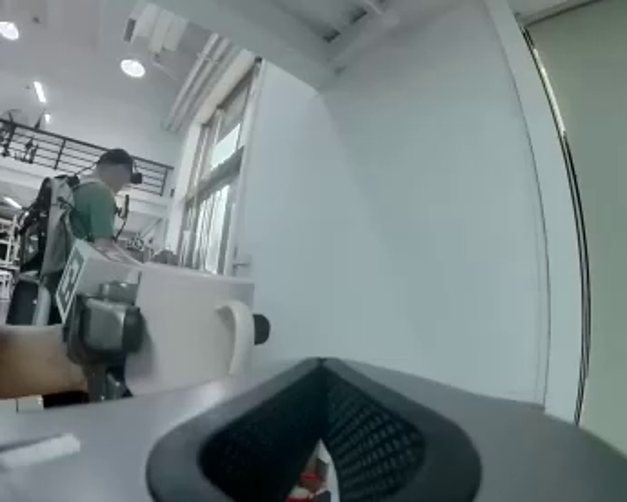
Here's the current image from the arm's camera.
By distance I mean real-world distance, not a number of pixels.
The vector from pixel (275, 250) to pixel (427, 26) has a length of 1.62 meters.
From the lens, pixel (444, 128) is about 1.00 meters away.
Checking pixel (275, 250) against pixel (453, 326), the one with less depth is pixel (453, 326).
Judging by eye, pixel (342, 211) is 1.39 meters from the camera.
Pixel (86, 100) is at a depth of 4.52 meters.
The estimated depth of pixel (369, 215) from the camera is 1.25 meters.
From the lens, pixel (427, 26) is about 1.10 meters away.
